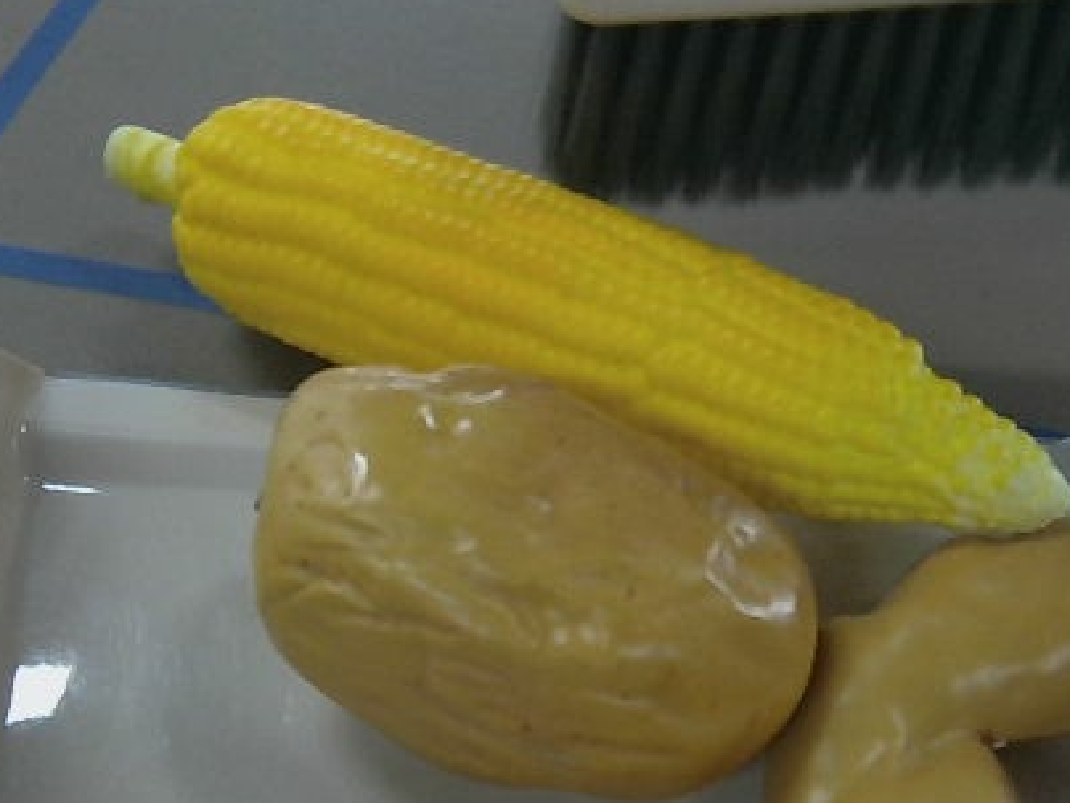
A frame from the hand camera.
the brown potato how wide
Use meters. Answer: about 0.060 metres
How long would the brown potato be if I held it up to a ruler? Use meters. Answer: about 0.087 metres
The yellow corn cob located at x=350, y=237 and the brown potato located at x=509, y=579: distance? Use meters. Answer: about 0.088 metres
